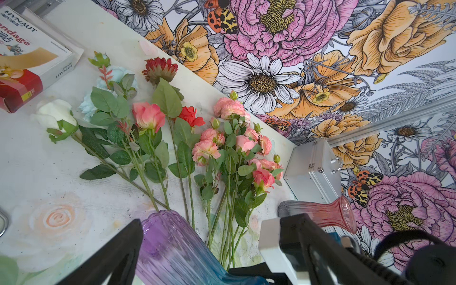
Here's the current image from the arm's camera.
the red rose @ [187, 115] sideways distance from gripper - 0.094 m left
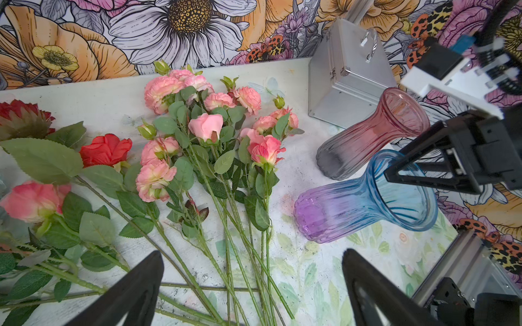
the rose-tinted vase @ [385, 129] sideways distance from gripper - 0.232 m right
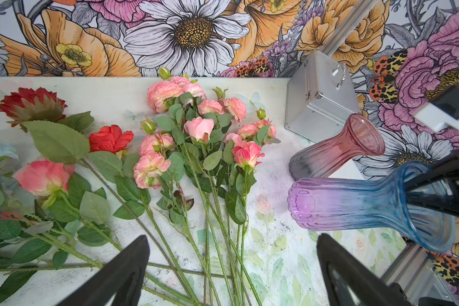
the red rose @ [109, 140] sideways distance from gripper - 0.244 m left
